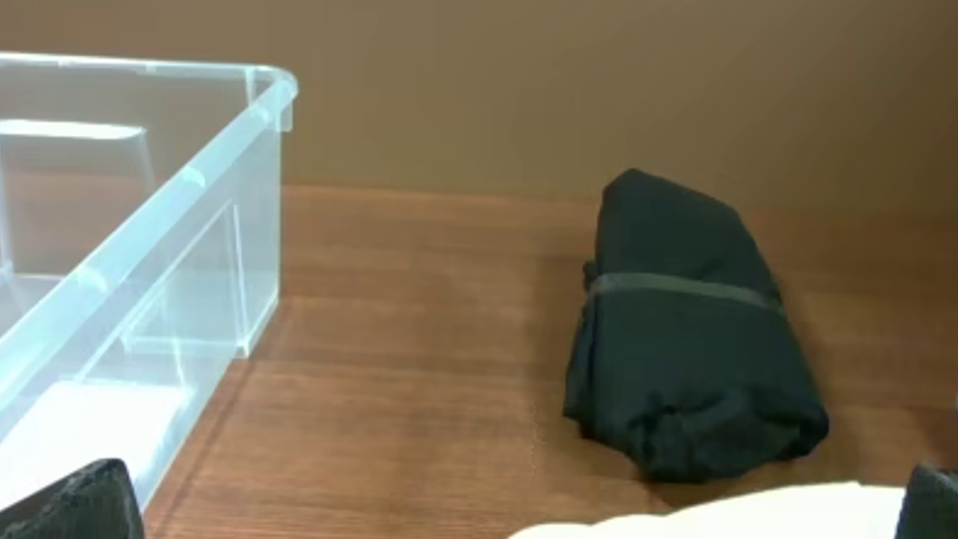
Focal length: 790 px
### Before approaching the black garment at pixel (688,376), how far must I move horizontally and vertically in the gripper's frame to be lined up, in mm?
Right by 65 millimeters; down by 143 millimeters.

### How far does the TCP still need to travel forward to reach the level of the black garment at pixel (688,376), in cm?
Approximately 22.0 centimeters.

